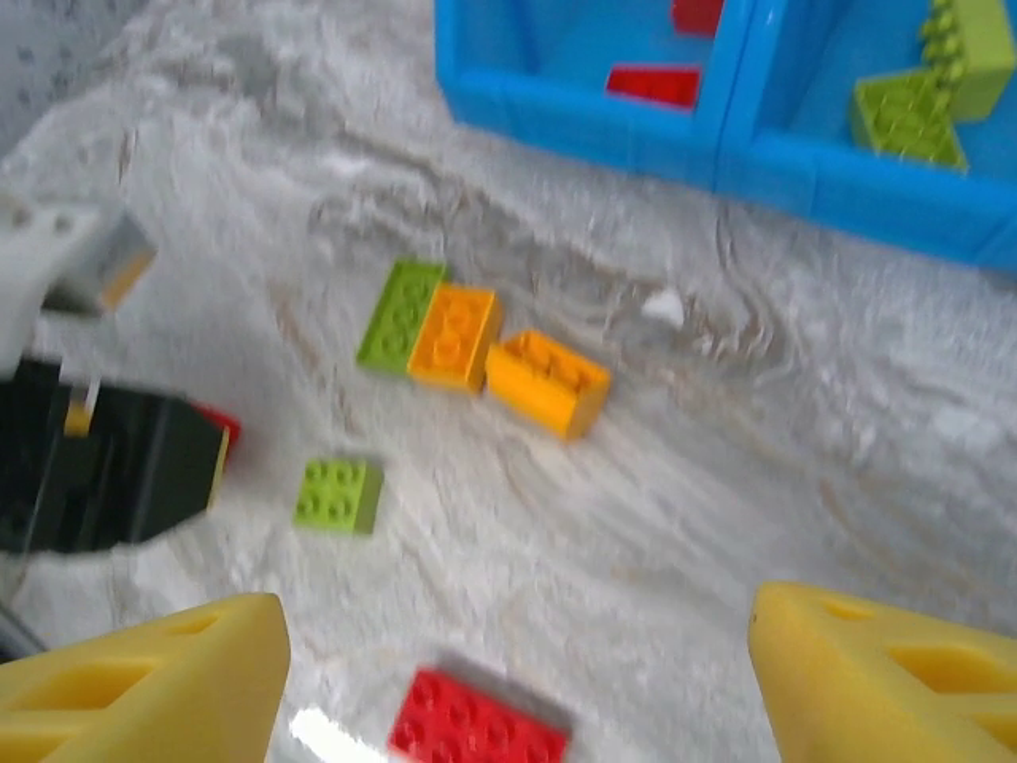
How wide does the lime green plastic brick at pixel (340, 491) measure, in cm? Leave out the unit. 3.5
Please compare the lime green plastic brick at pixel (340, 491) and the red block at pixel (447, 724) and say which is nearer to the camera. red block
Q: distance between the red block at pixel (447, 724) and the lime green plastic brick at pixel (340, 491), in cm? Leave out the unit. 10.7
